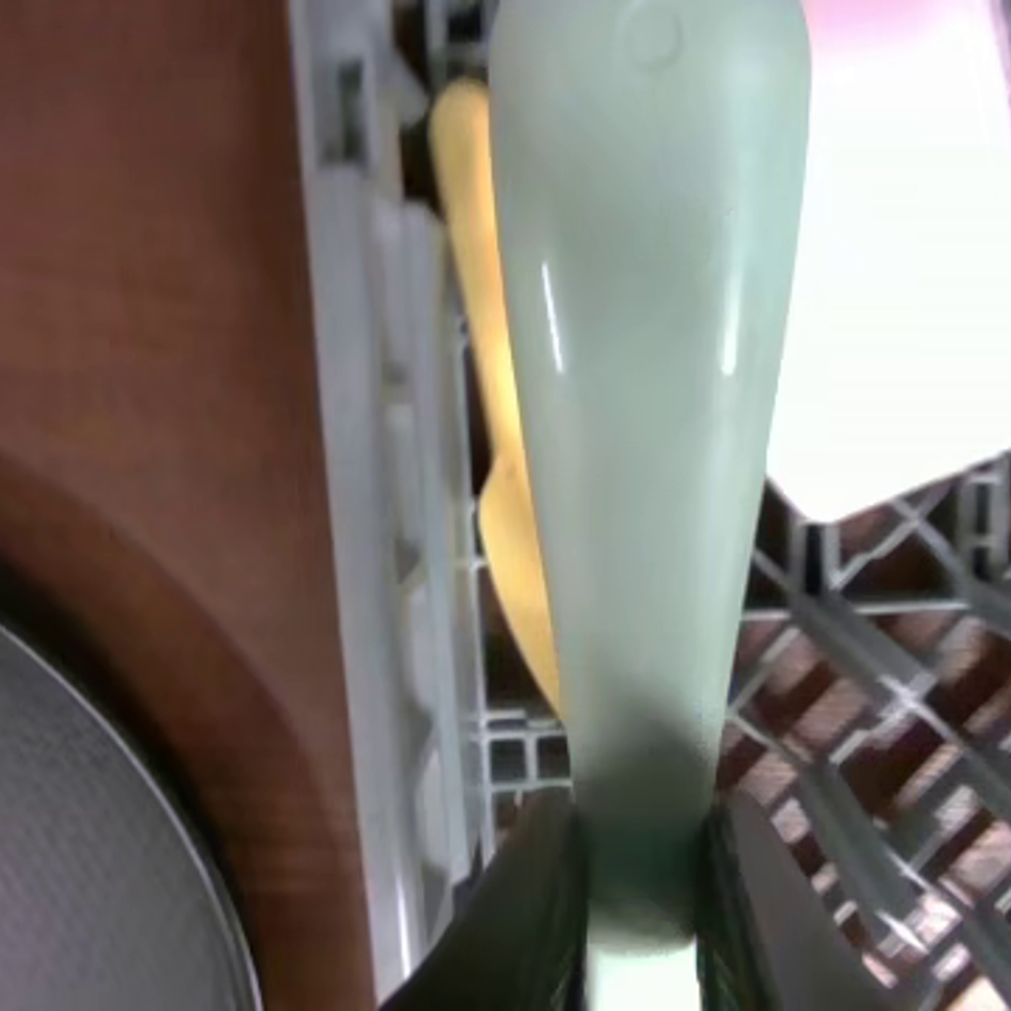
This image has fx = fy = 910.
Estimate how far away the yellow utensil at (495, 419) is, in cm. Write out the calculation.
True span ≈ 14.8 cm
Opposite edges: (454, 85), (525, 662)
Span in pixels = √((525 − 454)² + (662 − 85)²) = 581 px
Depth = focal length × true span ÷ span in pixels = 910 × 14.8 ÷ 581 = 23.2 cm
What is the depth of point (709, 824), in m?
0.09
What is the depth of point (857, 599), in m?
0.27
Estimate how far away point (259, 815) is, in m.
0.28
